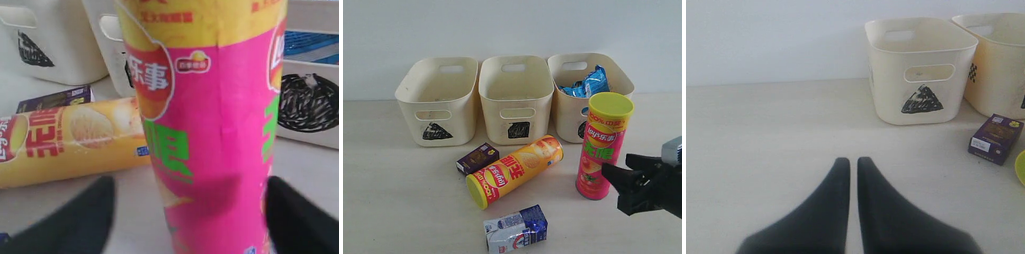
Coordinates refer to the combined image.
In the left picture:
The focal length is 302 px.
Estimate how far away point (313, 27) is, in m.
0.22
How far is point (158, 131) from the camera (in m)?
0.13
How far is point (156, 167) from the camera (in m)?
0.15
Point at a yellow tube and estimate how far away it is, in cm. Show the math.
Pixel: (66, 143)
Opposite edges: (62, 106), (74, 177)
Size in the image = √((74 - 62)² + (177 - 106)²) = 72 px
True size ≈ 6.6 cm
Distance = focal length × true size / size in the image = 302 × 6.6 / 72 = 27.7 cm
